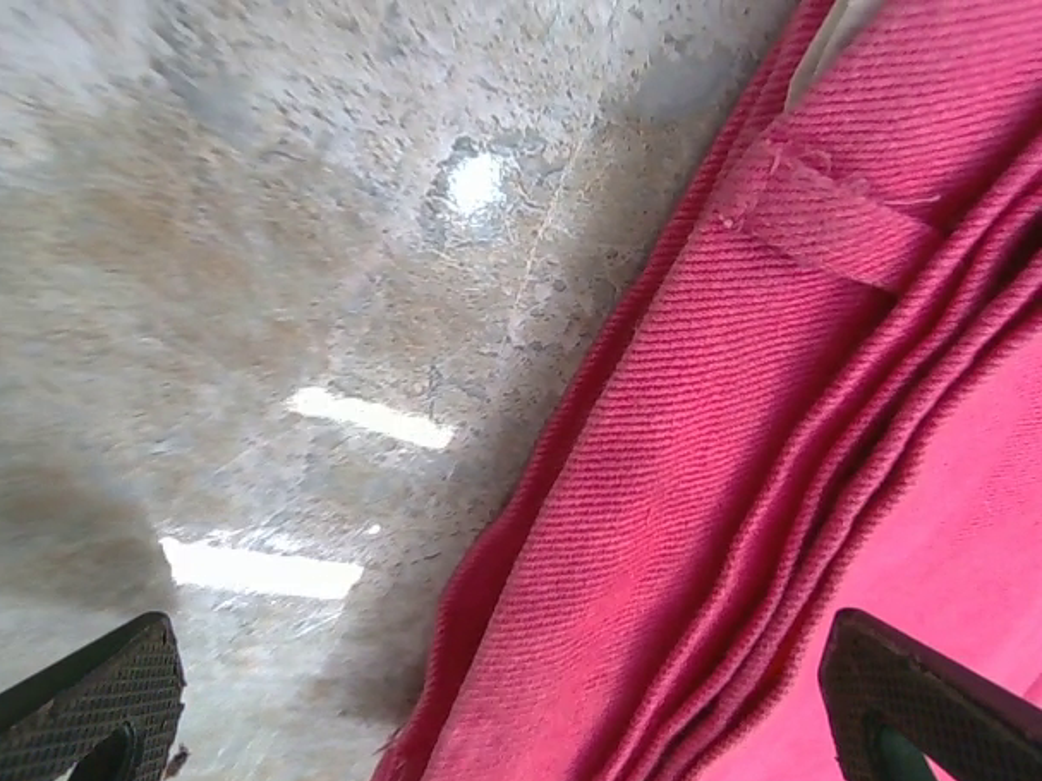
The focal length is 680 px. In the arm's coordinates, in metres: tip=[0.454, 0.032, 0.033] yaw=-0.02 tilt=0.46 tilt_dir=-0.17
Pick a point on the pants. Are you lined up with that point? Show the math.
Pants: pixel (716, 481)
Going straight down, the gripper lands at: (432, 538)
Error right in the picture ≈ 0.041 m
Error up in the picture ≈ 0.013 m
Picture right, in the arm's axes = (cos(yaw), sin(yaw)) = (cos(-0.02), sin(-0.02)) = (1.000, -0.020)
Picture up, in the arm's axes = (-sin(yaw), cos(yaw)) = (0.020, 1.000)
Move = error right × picture right + error up × picture up = 0.041 × (1.000, -0.020) + 0.013 × (0.020, 1.000) = (0.041, 0.012) m
Goal = tip + move = (0.454, 0.032) + (0.041, 0.012) = (0.495, 0.044) m
Distance to move = √(0.041² + 0.012²) = 0.043 m
Lined up (within 0.02 m)? 0.043 ≥ 0.02, so no
